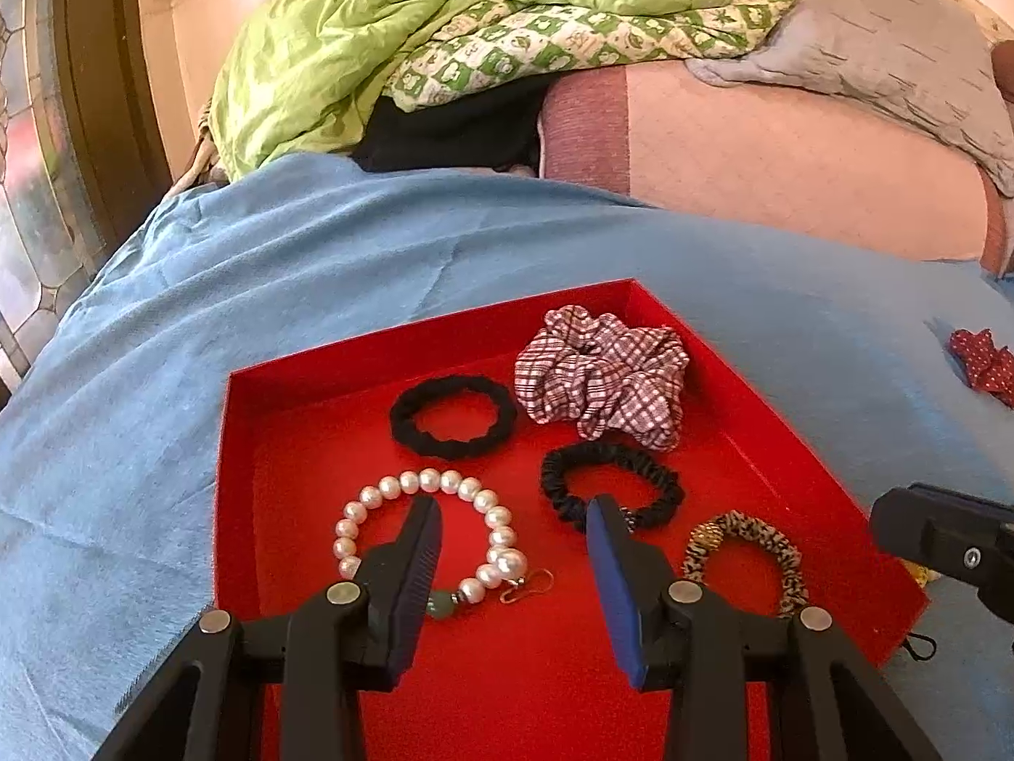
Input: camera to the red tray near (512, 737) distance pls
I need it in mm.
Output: 116 mm.
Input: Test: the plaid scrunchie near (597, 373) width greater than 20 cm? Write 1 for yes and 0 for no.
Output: 0
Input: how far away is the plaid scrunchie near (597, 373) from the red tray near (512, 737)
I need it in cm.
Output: 15.1 cm.
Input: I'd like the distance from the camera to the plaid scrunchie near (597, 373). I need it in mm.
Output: 195 mm.
